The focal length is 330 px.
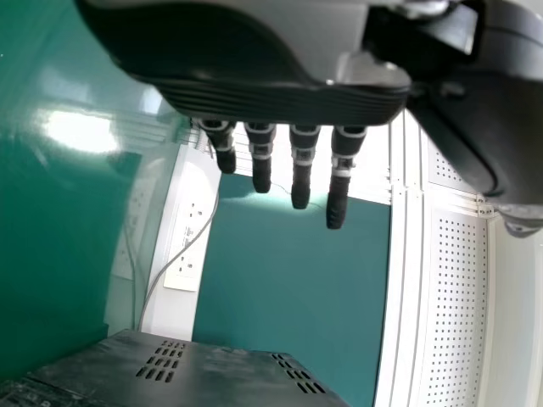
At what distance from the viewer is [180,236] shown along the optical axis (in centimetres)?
64.9

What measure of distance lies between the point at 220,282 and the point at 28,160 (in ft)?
1.78

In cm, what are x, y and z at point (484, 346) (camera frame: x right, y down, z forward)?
(58.4, 42.8, 79.7)

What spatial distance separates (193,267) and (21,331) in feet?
1.57

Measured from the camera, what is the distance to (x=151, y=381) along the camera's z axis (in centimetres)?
25.9

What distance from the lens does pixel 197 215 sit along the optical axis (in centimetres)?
67.9

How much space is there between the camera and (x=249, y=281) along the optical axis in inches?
27.92

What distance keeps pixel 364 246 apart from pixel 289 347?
30.0cm

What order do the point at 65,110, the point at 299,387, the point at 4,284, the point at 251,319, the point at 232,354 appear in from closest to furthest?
the point at 4,284 → the point at 65,110 → the point at 299,387 → the point at 232,354 → the point at 251,319

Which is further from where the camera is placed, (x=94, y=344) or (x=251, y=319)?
(x=251, y=319)

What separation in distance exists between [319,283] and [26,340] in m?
0.63

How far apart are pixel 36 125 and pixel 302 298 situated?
63.9 cm

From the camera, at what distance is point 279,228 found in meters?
0.76

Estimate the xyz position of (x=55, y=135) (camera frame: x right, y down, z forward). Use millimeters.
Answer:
(-171, -47, 222)

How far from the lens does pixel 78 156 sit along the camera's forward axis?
0.27 meters

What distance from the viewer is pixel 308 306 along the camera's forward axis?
72.6cm

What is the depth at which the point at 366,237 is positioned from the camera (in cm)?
81.4

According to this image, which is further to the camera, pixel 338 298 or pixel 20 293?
pixel 338 298

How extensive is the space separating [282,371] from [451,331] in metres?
0.64

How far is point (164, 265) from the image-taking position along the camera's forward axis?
61.7cm

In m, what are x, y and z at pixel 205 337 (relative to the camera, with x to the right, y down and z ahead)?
(-0.150, 0.291, 0.648)

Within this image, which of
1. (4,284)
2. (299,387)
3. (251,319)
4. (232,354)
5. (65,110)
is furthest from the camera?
(251,319)

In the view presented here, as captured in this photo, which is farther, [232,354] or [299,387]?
[232,354]
